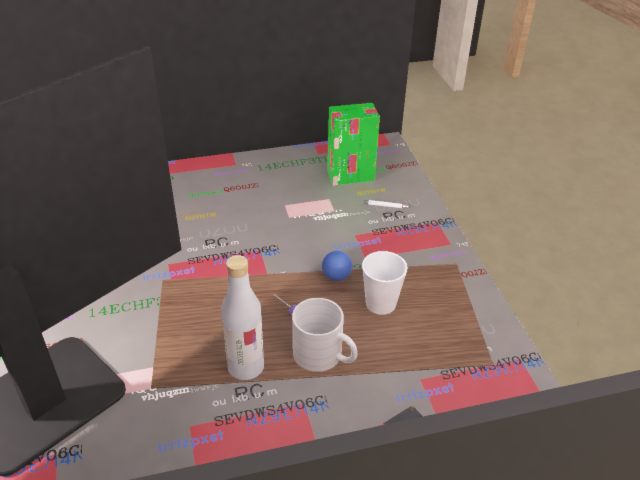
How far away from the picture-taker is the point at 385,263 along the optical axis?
1.23 metres

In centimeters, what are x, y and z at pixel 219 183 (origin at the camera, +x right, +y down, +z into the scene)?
(-22.2, -12.5, 152.3)

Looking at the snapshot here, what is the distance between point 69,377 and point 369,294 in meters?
0.51

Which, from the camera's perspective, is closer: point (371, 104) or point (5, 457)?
point (5, 457)

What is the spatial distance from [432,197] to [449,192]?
1478 mm

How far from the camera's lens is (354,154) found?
1.48 m

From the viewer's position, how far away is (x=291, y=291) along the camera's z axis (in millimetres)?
1270

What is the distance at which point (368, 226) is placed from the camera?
4.653ft

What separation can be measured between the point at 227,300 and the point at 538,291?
5.711 feet

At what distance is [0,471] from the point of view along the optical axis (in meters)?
0.98

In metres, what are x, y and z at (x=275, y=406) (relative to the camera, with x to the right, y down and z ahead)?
(-0.070, 0.261, 1.080)

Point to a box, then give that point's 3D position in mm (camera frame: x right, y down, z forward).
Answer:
(352, 143), at (69, -204, 1461)

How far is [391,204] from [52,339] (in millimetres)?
714

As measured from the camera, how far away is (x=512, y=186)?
297.7 cm

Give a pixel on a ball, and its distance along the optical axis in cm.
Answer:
[337,265], 125.4 cm

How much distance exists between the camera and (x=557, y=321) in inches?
93.83

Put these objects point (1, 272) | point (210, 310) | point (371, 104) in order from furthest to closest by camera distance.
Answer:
point (371, 104), point (210, 310), point (1, 272)

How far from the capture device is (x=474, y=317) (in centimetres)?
122.8

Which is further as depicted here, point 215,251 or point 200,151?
point 200,151
